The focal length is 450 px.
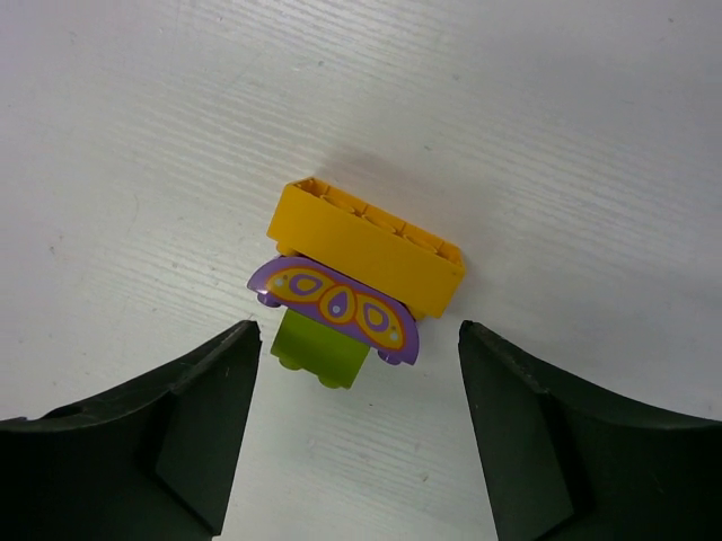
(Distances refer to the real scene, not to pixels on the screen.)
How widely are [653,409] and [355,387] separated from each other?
0.129 m

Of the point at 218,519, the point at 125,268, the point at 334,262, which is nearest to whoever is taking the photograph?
the point at 218,519

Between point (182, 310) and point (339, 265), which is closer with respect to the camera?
point (339, 265)

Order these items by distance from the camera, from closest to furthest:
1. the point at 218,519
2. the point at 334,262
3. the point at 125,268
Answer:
the point at 218,519, the point at 334,262, the point at 125,268

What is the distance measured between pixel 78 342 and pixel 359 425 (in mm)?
136

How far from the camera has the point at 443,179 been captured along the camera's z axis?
163mm

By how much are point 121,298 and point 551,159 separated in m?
0.185

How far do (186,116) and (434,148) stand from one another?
0.315ft

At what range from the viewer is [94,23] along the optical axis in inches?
6.59

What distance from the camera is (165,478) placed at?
8.2 cm

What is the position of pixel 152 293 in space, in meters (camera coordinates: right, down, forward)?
(-0.089, 0.011, 0.193)

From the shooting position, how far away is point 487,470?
0.118 meters

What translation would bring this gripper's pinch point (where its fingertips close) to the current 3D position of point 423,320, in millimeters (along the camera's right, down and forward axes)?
(27, 0, 29)

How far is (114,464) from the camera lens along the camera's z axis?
65 mm

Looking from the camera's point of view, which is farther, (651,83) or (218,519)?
(651,83)

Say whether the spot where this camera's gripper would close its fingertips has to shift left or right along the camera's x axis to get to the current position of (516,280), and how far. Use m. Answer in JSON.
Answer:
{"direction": "right", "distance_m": 0.060}

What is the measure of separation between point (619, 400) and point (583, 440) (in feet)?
0.064

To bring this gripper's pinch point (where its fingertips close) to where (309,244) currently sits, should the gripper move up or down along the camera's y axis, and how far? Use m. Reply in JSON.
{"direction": "up", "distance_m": 0.029}

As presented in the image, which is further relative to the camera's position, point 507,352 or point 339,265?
point 339,265

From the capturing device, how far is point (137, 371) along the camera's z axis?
0.205 meters

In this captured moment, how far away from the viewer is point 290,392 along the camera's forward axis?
196mm

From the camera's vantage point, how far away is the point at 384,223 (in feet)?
0.524

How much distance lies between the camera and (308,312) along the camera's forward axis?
14.9 cm

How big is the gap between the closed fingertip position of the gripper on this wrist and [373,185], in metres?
0.056

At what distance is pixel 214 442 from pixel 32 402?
0.171m

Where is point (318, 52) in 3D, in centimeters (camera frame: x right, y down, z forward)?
(-1.4, -7.8, 15.9)

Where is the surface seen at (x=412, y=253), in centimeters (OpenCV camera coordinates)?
(1.7, -0.5, 14.0)
